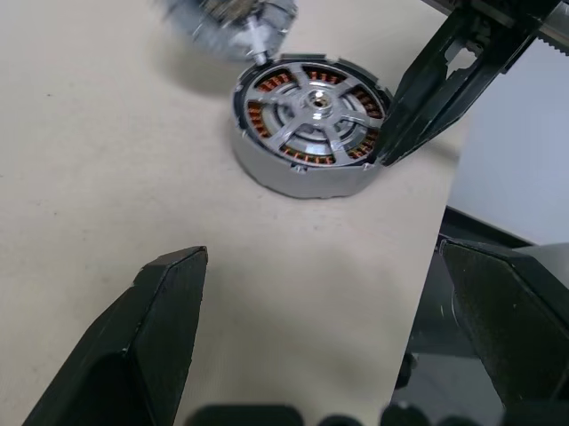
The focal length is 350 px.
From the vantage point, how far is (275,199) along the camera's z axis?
0.18 meters

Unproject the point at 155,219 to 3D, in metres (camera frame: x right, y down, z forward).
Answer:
(-0.061, 0.002, 0.167)

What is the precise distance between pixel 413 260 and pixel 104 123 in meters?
0.18

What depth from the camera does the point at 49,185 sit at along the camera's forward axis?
17.1 centimetres

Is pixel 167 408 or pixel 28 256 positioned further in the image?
pixel 28 256

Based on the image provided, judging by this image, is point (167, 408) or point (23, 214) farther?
point (23, 214)

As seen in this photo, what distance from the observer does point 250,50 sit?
0.20 metres

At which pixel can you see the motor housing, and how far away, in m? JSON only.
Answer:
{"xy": [307, 173], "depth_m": 0.167}

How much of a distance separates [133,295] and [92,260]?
9.6 cm

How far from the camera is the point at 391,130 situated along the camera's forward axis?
0.534 ft

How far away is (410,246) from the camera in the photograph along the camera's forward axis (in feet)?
0.58

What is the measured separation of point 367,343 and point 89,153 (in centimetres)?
16.8

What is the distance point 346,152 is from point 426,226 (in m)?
0.06

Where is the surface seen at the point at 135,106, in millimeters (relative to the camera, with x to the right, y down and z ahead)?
(-90, -67, 213)

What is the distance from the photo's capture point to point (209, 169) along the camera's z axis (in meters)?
0.19

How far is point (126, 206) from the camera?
16.9cm

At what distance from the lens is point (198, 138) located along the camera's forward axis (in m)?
0.20

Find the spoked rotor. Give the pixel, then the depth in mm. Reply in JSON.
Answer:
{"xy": [313, 111], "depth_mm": 181}

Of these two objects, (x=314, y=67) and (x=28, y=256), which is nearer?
(x=28, y=256)
